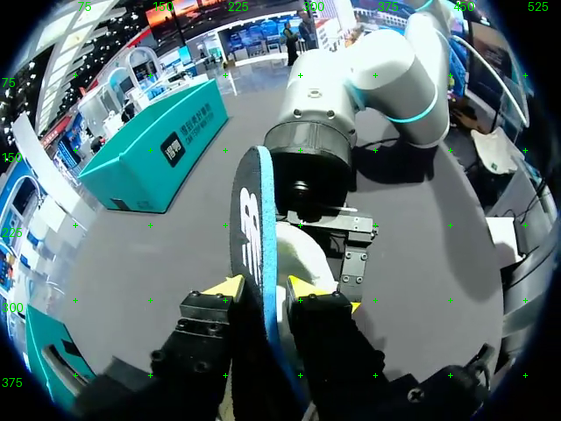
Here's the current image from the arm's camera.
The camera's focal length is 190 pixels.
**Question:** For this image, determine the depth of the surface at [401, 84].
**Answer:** The camera is separated from the surface at [401, 84] by 13 centimeters.

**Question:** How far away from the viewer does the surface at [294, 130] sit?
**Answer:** The z-distance from the camera to the surface at [294, 130] is 11 centimeters.

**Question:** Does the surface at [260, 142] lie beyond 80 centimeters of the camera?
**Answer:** no

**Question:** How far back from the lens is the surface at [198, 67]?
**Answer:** Along the camera's viewing axis, the surface at [198, 67] is 435 centimeters out.

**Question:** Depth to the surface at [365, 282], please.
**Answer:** The image puts the surface at [365, 282] at a depth of 18 centimeters.

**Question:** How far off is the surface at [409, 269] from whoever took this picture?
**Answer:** The distance from the camera to the surface at [409, 269] is 17 centimeters.

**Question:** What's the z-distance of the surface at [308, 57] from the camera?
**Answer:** The image puts the surface at [308, 57] at a depth of 20 centimeters.

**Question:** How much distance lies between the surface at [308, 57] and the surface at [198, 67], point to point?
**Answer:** The surface at [198, 67] lies at a distance from the surface at [308, 57] of about 648 centimeters.

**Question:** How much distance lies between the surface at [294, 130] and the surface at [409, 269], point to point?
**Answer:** In the real scene, the surface at [294, 130] and the surface at [409, 269] are separated by 21 centimeters, point to point.

